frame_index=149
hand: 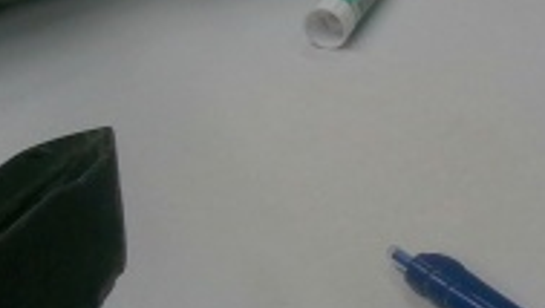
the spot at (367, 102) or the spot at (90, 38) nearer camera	The spot at (367, 102).
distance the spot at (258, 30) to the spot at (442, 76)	120mm.
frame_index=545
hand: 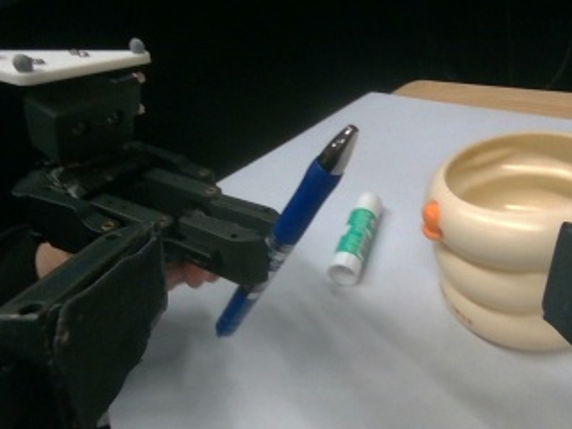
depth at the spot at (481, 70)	1533mm.
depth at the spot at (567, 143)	209mm.
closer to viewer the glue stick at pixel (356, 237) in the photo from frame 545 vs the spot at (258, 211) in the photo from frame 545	The spot at (258, 211) in the photo from frame 545.
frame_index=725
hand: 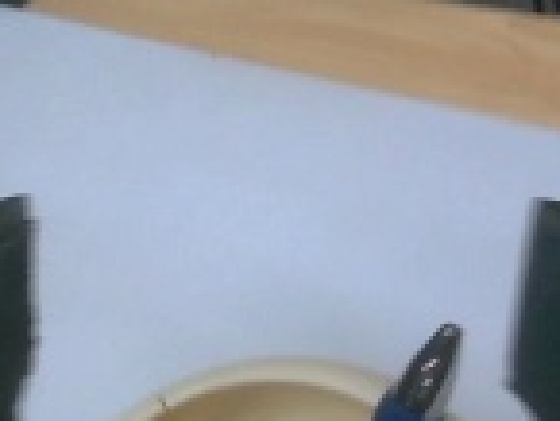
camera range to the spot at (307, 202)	350mm.
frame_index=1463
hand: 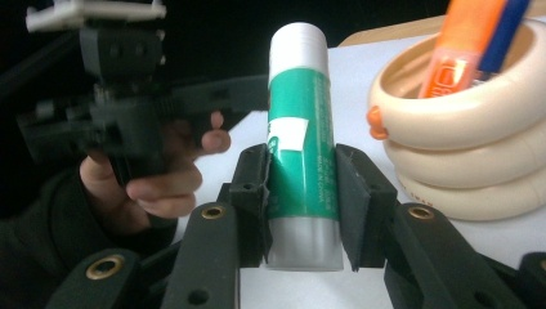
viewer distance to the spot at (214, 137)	213mm.
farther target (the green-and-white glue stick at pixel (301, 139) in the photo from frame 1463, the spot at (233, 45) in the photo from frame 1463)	The spot at (233, 45) in the photo from frame 1463.
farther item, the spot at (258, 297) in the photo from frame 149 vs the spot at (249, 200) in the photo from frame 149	The spot at (249, 200) in the photo from frame 149.
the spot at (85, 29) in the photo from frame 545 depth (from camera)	940mm.
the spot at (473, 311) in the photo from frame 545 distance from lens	220mm.
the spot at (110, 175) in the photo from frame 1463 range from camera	233mm.
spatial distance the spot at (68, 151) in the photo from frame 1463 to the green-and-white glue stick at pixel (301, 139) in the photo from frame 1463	134mm.
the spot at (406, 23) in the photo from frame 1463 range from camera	524mm.
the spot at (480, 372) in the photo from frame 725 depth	280mm.
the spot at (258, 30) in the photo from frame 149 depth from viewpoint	368mm.
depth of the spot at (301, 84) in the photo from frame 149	314mm.
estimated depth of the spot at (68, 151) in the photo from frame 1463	148mm.
